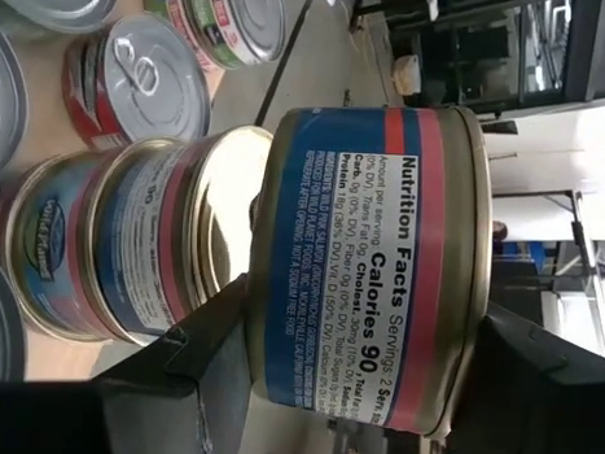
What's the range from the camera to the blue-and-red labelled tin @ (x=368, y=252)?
8.2 cm

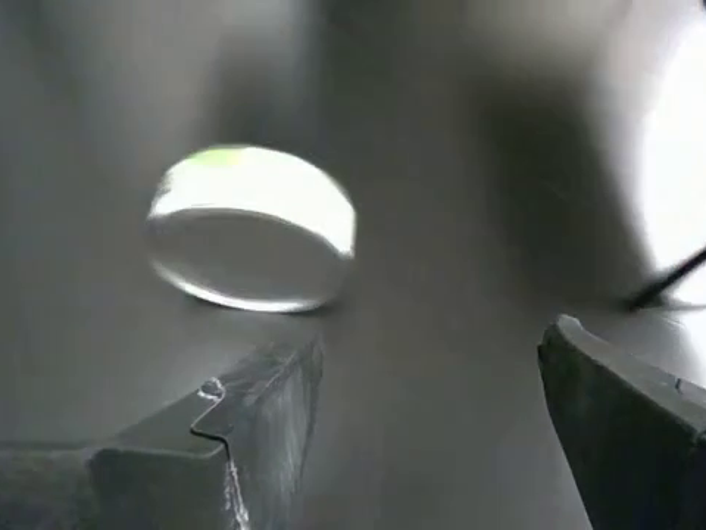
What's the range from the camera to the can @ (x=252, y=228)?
19.0 cm

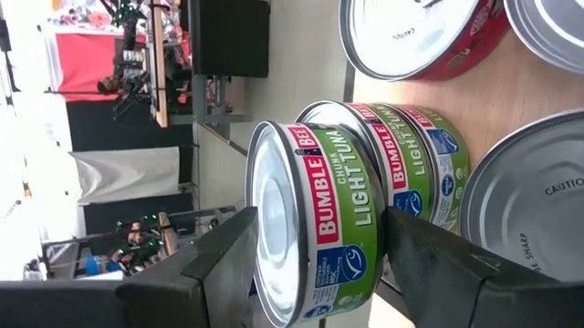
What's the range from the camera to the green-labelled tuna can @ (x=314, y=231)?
9.3 cm

